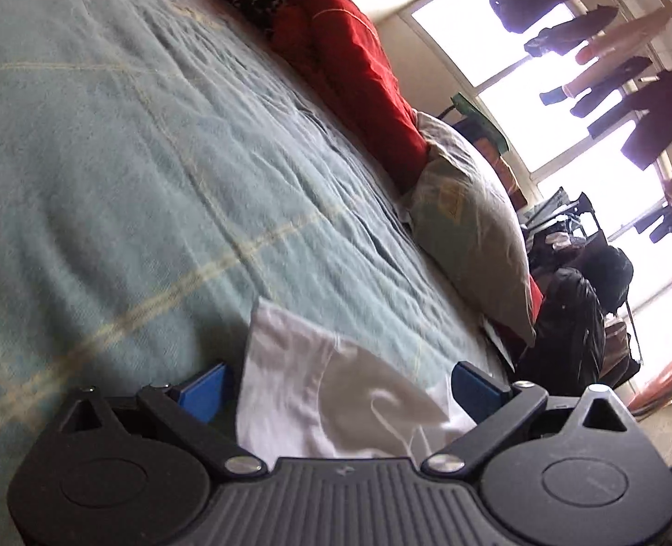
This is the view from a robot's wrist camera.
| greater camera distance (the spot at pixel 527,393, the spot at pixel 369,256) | spot at pixel 369,256 |
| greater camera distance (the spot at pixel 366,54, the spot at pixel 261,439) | spot at pixel 366,54 |
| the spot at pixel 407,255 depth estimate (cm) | 49 |
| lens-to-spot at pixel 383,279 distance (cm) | 35 |
